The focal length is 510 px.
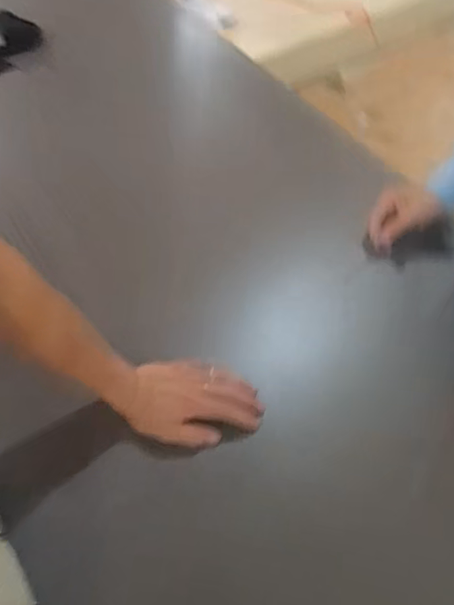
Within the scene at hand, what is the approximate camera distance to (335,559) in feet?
2.467

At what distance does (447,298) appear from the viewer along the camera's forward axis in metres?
0.820

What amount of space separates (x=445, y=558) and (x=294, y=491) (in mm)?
221

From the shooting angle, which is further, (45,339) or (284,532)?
(284,532)

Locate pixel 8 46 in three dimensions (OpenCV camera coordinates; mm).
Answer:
(-470, -548, 1059)

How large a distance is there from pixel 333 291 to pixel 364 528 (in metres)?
0.366

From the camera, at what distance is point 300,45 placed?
234.6 centimetres

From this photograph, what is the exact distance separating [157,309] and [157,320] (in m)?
0.020

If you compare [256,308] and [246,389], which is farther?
[256,308]

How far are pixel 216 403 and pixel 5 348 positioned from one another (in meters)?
0.331

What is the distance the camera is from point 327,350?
87.9cm

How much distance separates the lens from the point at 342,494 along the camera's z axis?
81.0cm

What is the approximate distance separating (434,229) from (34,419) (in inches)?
26.22

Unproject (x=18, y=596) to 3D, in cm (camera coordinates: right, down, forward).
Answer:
(-49.6, 69.9, 119.0)

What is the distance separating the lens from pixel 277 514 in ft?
2.648

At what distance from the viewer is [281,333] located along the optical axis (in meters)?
0.892

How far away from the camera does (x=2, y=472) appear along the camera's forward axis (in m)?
0.573

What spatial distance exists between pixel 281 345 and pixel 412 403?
224mm

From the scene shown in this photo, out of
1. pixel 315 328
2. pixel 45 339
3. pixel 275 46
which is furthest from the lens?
pixel 275 46

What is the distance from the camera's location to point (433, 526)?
76.2 centimetres

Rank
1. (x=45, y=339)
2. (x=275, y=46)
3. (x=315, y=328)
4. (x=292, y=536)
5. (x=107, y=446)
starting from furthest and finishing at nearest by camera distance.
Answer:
(x=275, y=46) → (x=315, y=328) → (x=292, y=536) → (x=107, y=446) → (x=45, y=339)

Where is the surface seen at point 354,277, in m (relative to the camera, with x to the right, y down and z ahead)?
(0.208, -0.042, 0.860)
